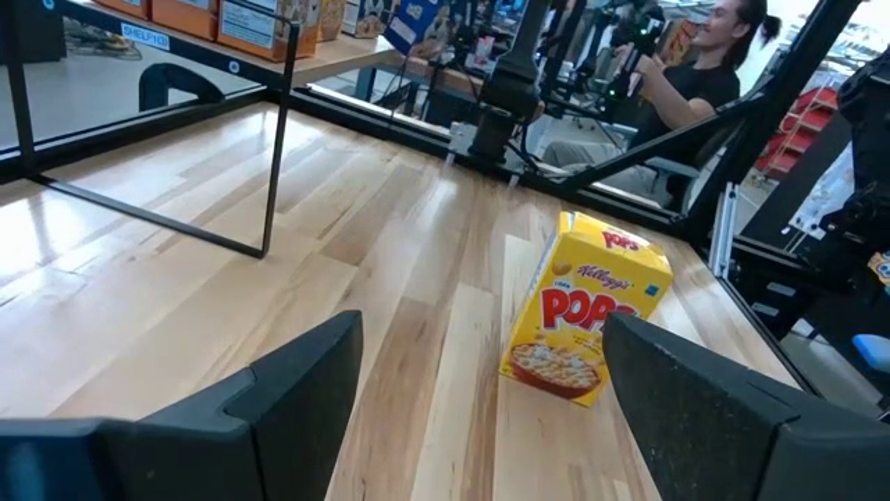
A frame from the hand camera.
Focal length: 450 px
[request] How should I move, left or right, to get my gripper in line with the lone yellow box at pixel (587, 306)?
[reply] Right.
[request] Camera distance of the lone yellow box at pixel (587, 306)? Round it.
[reply] ~30 centimeters.
